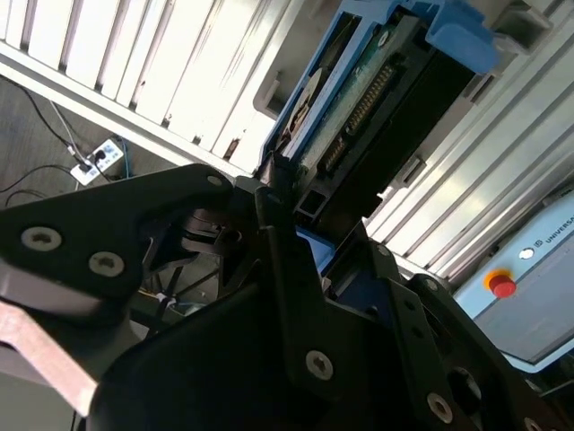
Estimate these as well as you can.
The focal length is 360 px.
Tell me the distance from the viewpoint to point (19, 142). 132.3 cm.
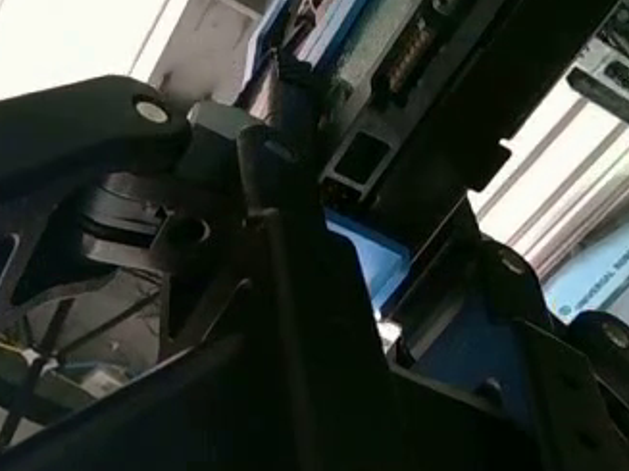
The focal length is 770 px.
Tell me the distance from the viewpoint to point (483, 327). 11.3 cm.
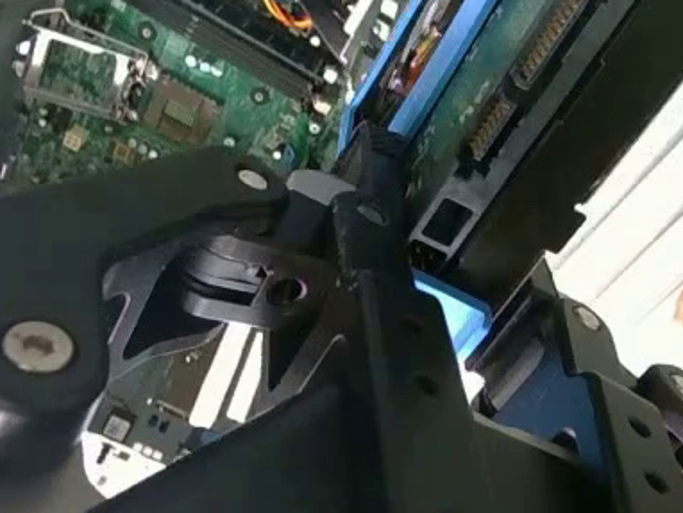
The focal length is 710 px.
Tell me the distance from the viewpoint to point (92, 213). 8.8 cm.
